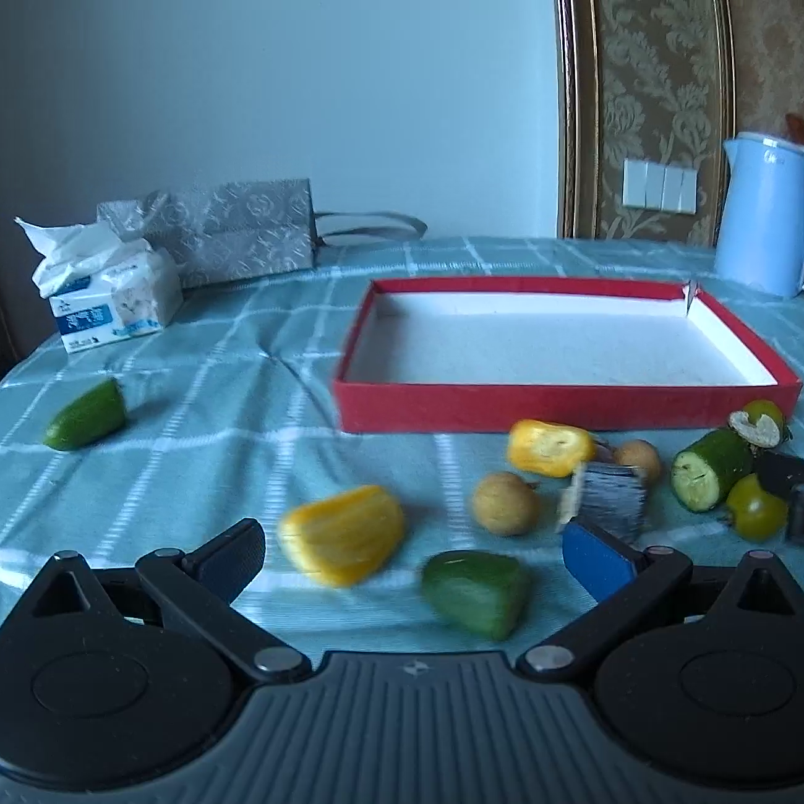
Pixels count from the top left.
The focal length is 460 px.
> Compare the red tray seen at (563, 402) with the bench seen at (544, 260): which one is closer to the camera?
The red tray
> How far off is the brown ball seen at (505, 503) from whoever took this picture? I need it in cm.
18.9cm
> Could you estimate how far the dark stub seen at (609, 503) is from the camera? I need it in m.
0.176m
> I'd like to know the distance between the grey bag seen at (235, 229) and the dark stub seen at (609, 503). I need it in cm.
52.4cm
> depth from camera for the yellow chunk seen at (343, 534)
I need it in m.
0.178m
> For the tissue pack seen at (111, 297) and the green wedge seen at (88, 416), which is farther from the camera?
The tissue pack
